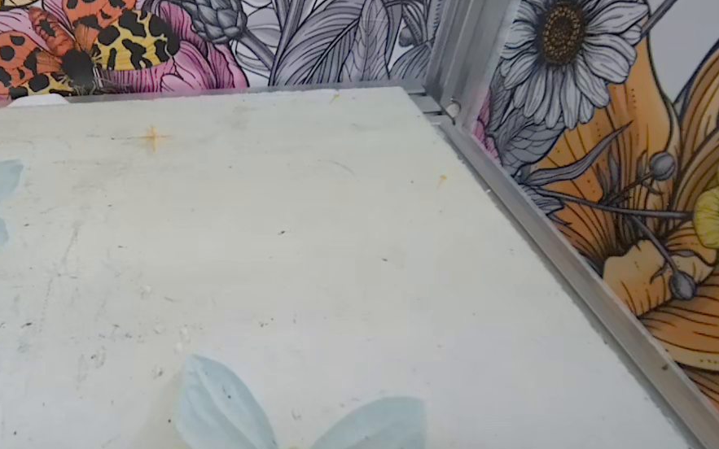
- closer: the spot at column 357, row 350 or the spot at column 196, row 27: The spot at column 357, row 350.
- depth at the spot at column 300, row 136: 39 cm.
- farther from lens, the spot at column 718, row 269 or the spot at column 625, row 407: The spot at column 718, row 269.
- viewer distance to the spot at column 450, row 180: 38 cm.
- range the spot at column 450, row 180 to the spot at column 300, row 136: 10 cm.
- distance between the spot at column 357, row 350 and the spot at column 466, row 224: 12 cm.
